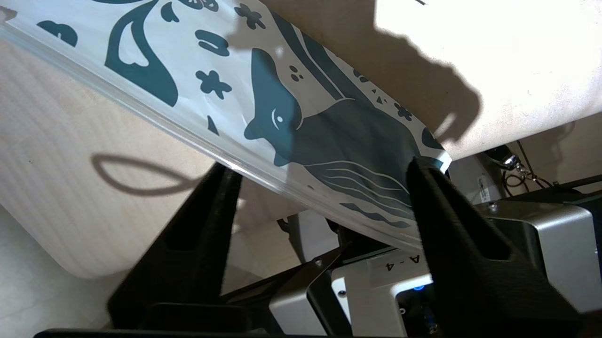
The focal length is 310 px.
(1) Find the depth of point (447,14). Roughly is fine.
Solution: 16 cm.
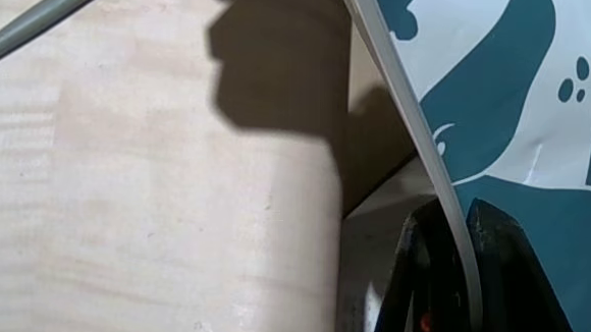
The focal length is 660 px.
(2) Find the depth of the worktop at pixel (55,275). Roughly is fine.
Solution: 31 cm.
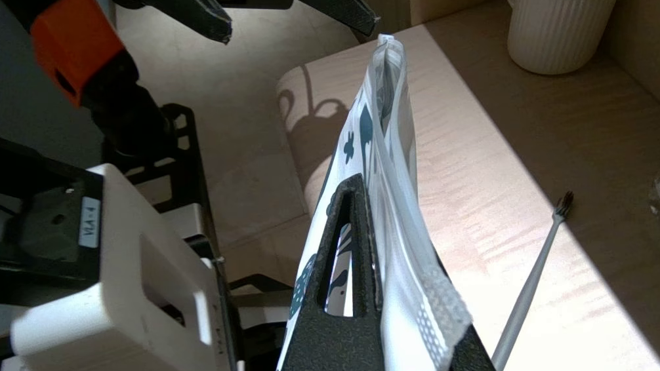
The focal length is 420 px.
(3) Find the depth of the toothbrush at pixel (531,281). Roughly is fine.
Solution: 33 cm.
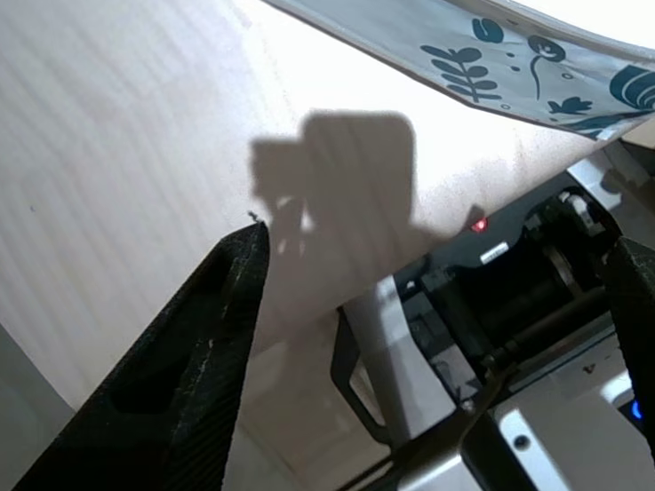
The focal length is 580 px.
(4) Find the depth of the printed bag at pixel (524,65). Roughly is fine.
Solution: 25 cm.
